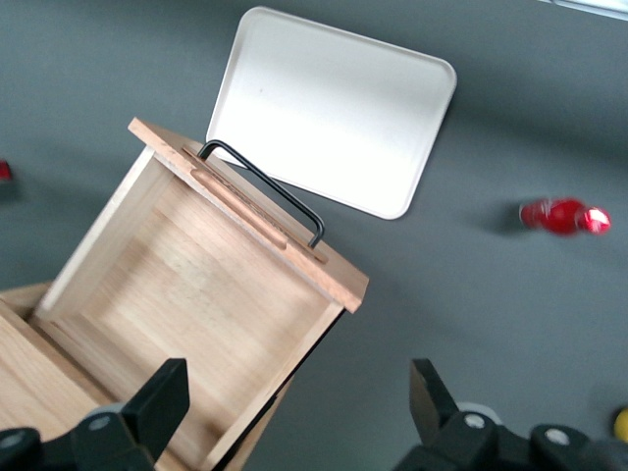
1. What's the depth of the spot at pixel <79, 183> in this frame? Use millimeters. Number only.
752
2. What distance separates the top drawer at pixel <195, 285> from the camera? Use millimeters. Number only.
478
3. Ranking the spot at pixel <288, 163> and the spot at pixel <54, 361> by distance from the camera, which comes out farther?
spot at pixel <288, 163>
4. Please give distance of the spot at pixel <79, 183> from the top drawer at pixel <195, 285>. Use millimeters. Number only.
455
